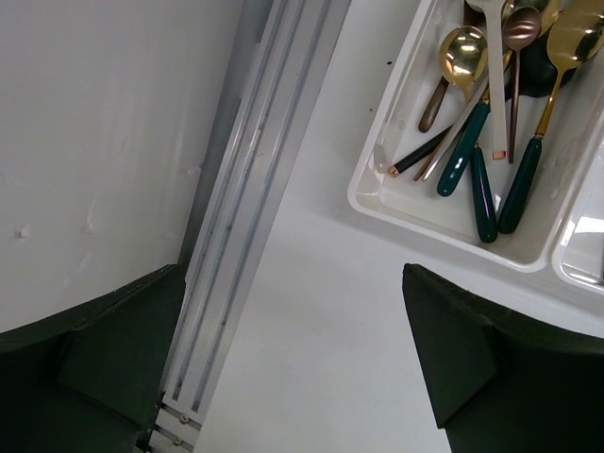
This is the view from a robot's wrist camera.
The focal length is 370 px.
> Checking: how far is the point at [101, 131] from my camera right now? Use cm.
32.2 centimeters
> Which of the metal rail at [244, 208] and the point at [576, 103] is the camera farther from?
the metal rail at [244, 208]
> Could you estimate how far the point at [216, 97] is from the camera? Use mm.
472 millimeters
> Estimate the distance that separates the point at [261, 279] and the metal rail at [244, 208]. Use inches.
3.4 inches
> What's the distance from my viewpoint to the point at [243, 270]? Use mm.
422 millimeters
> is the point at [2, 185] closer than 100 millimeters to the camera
no
